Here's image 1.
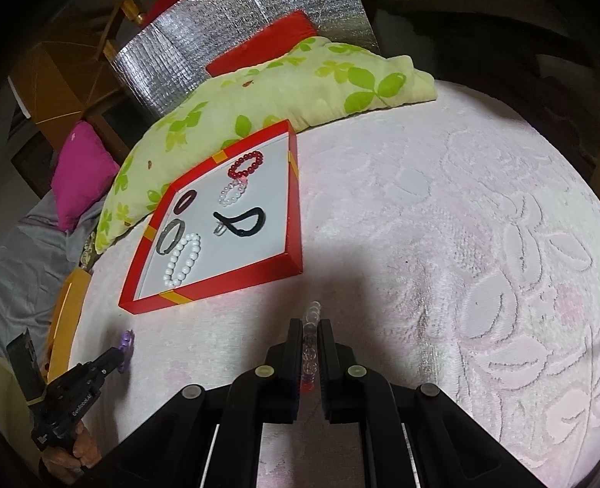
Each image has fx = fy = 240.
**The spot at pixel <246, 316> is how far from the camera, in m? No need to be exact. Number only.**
0.19

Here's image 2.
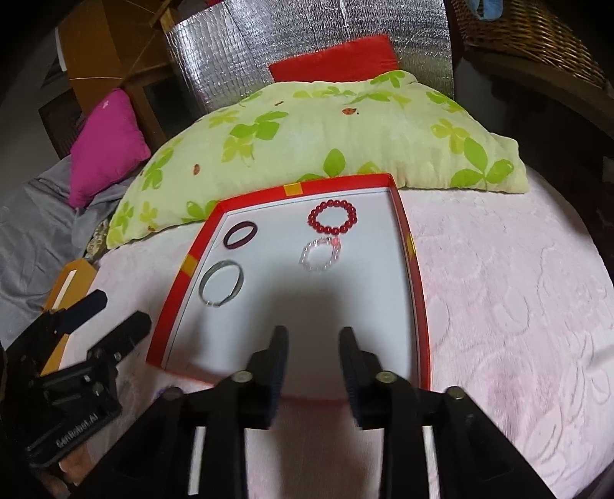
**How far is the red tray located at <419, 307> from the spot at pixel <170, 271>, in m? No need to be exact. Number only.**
0.34

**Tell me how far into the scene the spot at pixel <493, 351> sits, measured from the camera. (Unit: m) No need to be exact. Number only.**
0.16

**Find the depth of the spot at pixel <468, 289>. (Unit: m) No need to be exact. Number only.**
0.20

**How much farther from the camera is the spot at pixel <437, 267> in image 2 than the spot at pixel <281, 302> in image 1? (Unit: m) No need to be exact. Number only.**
0.04

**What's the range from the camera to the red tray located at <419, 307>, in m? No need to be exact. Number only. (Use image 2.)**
0.18

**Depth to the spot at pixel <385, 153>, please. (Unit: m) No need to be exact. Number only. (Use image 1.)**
0.25

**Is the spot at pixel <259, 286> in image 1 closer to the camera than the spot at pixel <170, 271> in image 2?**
yep

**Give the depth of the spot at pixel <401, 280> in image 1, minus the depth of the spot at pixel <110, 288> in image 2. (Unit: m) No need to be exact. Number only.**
-0.19

